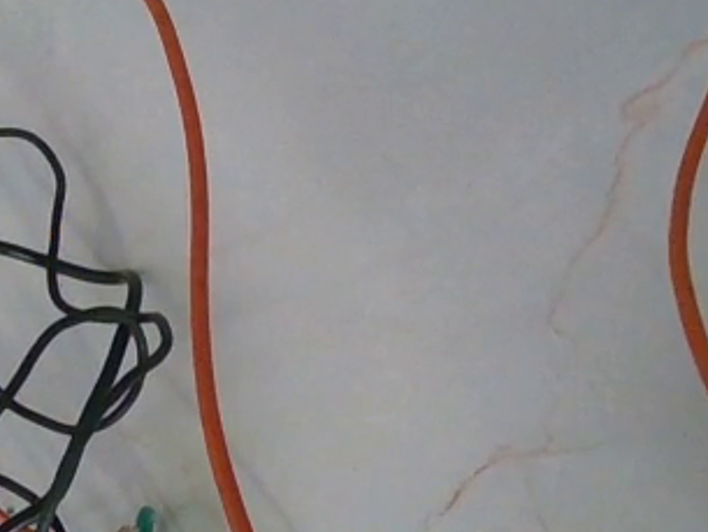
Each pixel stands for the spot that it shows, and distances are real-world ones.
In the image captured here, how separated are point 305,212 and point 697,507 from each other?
0.07 m

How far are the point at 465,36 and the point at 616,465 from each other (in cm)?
5.9

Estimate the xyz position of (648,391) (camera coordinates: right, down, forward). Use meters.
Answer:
(0.036, 0.015, 0.113)

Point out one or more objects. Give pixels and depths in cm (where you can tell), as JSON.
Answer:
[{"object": "black wire", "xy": [12, 307]}, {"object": "white table", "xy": [511, 110], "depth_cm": 12.2}]

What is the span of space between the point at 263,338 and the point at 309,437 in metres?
0.02

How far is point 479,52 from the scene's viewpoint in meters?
0.12

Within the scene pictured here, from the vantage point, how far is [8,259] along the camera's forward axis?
0.21 meters

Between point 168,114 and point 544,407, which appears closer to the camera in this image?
point 544,407

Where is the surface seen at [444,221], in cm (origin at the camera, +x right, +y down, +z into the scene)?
(1.2, -0.6, 13.0)

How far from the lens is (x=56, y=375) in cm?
20.0

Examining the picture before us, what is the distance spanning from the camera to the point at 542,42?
0.12 metres

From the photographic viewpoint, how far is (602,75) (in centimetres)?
11.4

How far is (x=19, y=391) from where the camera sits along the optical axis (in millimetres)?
212

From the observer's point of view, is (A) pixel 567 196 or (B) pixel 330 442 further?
(B) pixel 330 442

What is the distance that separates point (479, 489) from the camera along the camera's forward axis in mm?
130

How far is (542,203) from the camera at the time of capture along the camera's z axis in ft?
0.40

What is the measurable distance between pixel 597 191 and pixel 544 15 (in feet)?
0.08

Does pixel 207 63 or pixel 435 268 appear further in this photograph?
pixel 207 63
